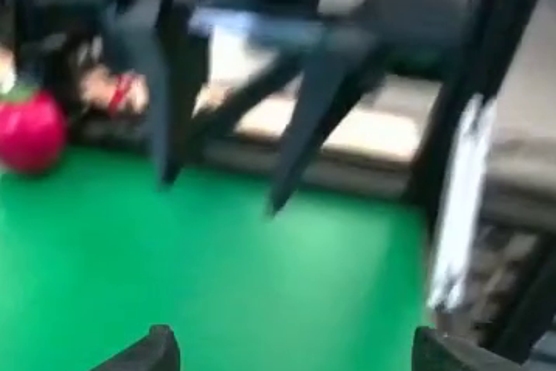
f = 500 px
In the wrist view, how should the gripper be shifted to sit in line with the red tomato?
Left by 200mm / up by 23mm.
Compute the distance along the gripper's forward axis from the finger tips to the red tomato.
Around 321mm.
